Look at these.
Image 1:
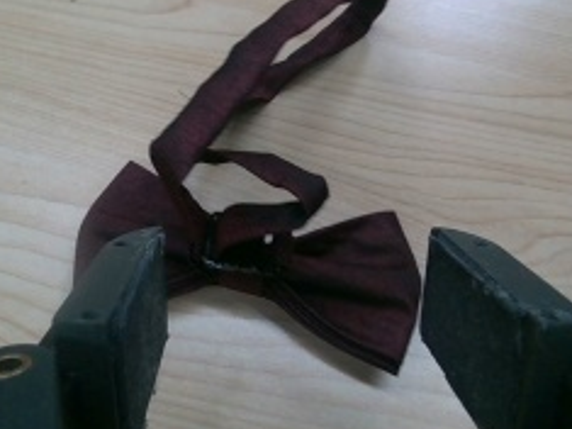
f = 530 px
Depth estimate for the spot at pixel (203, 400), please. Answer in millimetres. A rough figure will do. approx. 176 millimeters
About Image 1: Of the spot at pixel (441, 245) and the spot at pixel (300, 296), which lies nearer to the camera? the spot at pixel (441, 245)
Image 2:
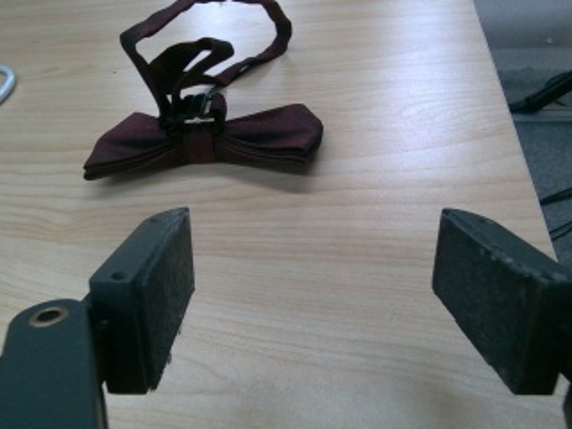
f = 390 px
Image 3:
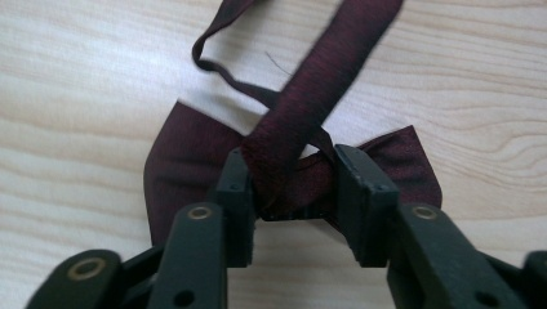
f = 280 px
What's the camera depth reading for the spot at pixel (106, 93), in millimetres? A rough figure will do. approx. 122 millimeters
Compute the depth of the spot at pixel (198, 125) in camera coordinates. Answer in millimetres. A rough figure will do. approx. 101 millimeters
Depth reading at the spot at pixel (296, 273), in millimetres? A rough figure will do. approx. 125 millimeters
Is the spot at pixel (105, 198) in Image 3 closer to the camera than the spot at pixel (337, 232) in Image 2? yes
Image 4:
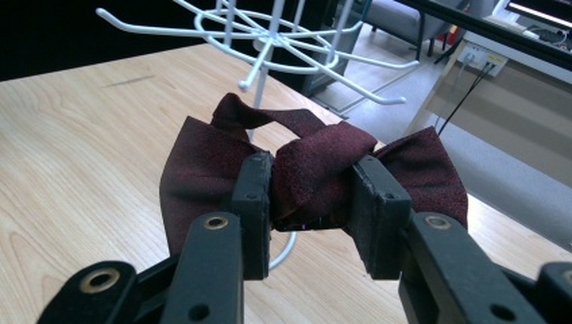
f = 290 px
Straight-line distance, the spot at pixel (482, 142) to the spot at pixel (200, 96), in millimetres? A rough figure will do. approx. 2173 millimeters
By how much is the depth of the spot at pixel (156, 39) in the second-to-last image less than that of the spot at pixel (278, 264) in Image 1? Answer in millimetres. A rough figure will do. 55 millimeters
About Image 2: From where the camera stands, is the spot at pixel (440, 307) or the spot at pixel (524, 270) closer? the spot at pixel (524, 270)
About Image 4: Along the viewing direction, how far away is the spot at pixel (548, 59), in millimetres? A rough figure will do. approx. 981 millimeters
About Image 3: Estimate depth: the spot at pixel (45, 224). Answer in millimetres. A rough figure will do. approx. 120 millimeters
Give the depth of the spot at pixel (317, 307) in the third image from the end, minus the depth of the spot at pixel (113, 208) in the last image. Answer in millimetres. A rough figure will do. -168 millimeters
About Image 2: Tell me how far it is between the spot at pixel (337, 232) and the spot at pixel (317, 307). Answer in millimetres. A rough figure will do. approx. 35 millimeters
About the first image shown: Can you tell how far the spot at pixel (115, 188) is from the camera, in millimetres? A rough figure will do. approx. 194 millimeters
